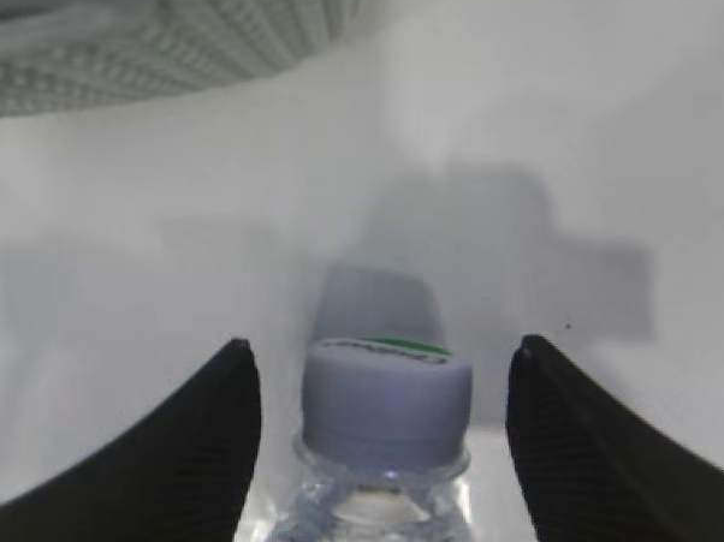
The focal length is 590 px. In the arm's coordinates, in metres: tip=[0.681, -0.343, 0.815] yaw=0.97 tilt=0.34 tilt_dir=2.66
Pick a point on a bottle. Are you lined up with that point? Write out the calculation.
Bottle: pixel (380, 451)
Spot straight below the gripper: (381, 354)
Gap right in the picture ≈ 0.000 m
Gap up in the picture ≈ -0.009 m
Picture right, in the arm's axes = (cos(yaw), sin(yaw)) = (cos(0.97), sin(0.97)) = (0.565, 0.825)
Picture up, in the arm's axes = (-sin(yaw), cos(yaw)) = (-0.825, 0.565)
Move = gap right * picture right + gap up * picture up = 0.000 * (0.565, 0.825) + (-0.009) * (-0.825, 0.565) = (0.007, -0.005) m
Goal = tip + move = (0.681, -0.343) + (0.007, -0.005) = (0.688, -0.348) m
Length of the move = sqrt(0.007^2 + (-0.005)^2) = 0.009 m
Lined up (within 0.02 m)? 0.009 < 0.02, so yes
